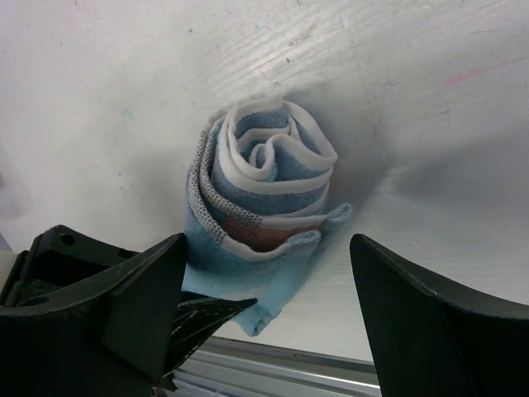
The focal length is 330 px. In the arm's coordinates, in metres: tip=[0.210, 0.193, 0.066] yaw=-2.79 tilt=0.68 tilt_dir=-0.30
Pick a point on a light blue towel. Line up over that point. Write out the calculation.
Light blue towel: at (260, 194)
Spot straight below the gripper: (268, 242)
Error right in the image ≈ -0.001 m
Error up in the image ≈ 0.026 m
Image right, in the arm's axes = (cos(yaw), sin(yaw)) = (cos(-2.79), sin(-2.79)) = (-0.939, -0.344)
Image up, in the arm's axes = (-sin(yaw), cos(yaw)) = (0.344, -0.939)
Move = error right × image right + error up × image up = -0.001 × (-0.939, -0.344) + 0.026 × (0.344, -0.939) = (0.010, -0.024) m
Target = tip + move = (0.210, 0.193) + (0.010, -0.024) = (0.220, 0.169) m
Length of the move = √(0.010² + (-0.024)²) = 0.026 m
Lined up before moving (within 0.02 m)? 0.026 ≥ 0.02, so no
